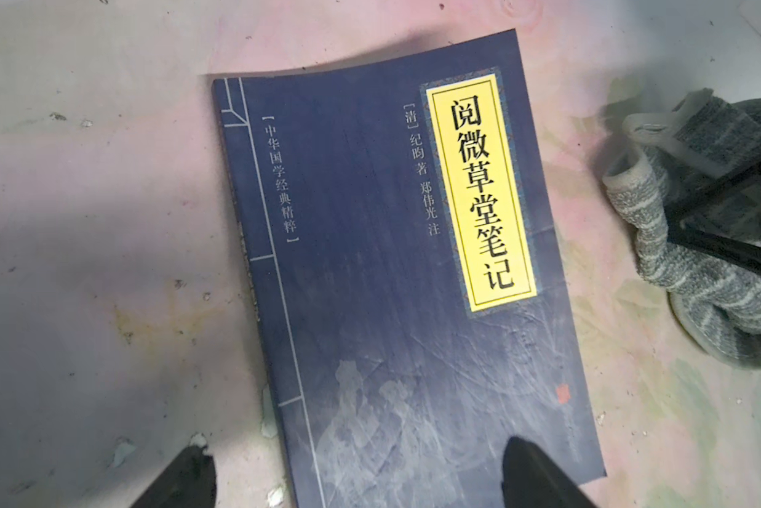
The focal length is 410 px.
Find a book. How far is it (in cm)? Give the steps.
Position in the image: (406, 297)
Edges: (259, 329), (562, 269)
Apparent size = √((562 - 259)² + (329 - 269)²) = 309 px
Actual size ≈ 13.0 cm
Depth = focal length × actual size / apparent size = 410 × 13.0 / 309 = 17.2 cm
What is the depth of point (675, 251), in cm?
22.8
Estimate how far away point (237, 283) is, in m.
0.157
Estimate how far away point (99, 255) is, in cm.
14.2
